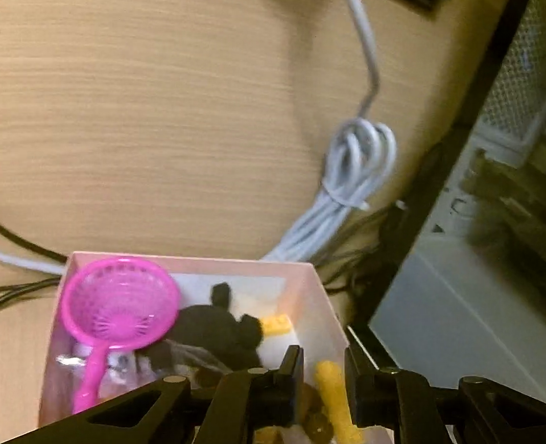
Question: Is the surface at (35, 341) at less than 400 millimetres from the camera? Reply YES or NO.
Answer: YES

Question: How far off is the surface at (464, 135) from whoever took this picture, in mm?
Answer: about 235 millimetres

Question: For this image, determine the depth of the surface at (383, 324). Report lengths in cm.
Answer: about 30 centimetres

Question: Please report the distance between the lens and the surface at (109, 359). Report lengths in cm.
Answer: about 20 centimetres

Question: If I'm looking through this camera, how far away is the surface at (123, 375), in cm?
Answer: about 20 centimetres

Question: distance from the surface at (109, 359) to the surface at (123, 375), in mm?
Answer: about 13 millimetres

